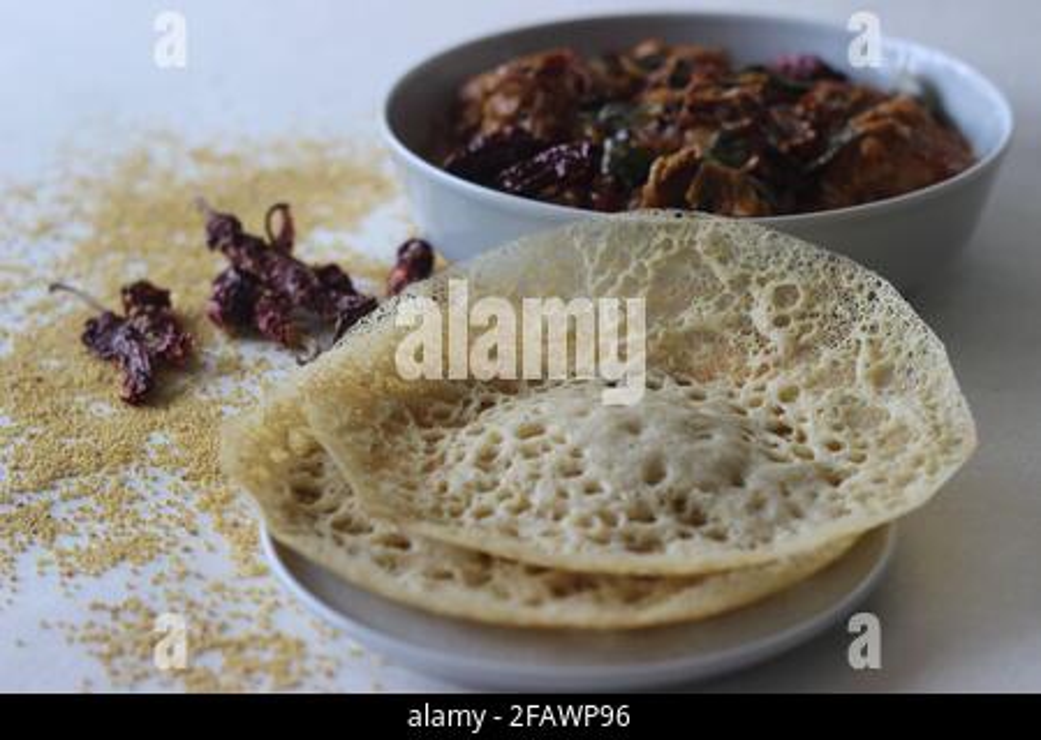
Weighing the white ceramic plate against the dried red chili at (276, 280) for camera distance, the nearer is the white ceramic plate.
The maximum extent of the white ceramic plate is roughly 0.143 m.
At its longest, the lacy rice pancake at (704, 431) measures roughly 0.171 m.
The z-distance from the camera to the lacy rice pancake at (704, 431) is 0.632 m.
